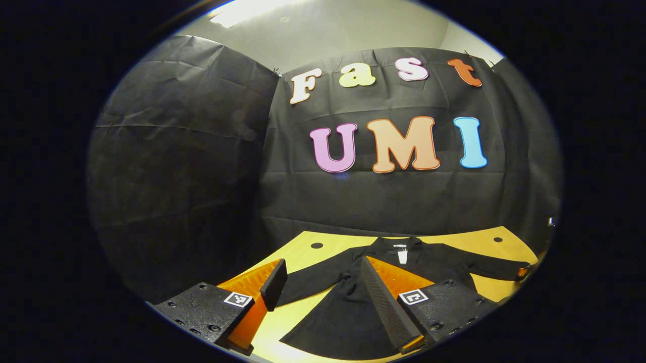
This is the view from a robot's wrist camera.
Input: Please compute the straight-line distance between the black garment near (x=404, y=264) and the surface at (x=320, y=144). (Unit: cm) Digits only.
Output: 80.1
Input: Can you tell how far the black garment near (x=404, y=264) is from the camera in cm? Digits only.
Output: 37.2
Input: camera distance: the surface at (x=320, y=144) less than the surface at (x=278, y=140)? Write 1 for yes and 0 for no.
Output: 1
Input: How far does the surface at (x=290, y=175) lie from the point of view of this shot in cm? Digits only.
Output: 101.4
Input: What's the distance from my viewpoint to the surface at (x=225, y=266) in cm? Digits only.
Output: 66.0
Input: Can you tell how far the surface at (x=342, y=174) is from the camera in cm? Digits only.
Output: 86.0
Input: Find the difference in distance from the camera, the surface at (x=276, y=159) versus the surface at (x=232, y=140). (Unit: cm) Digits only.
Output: 27.6
